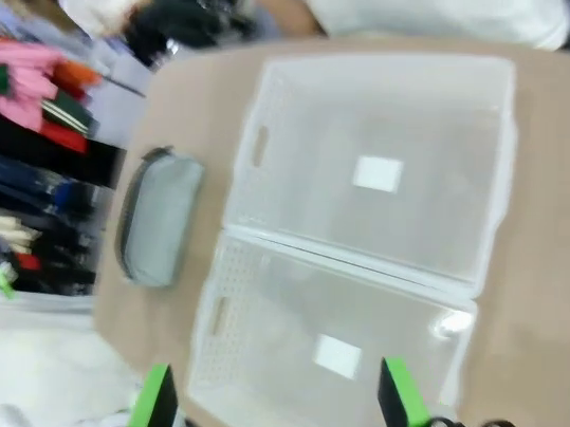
[INFO] depth at the pouch: 58.4 cm.
[INFO] the pouch size along longest axis: 21.0 cm.
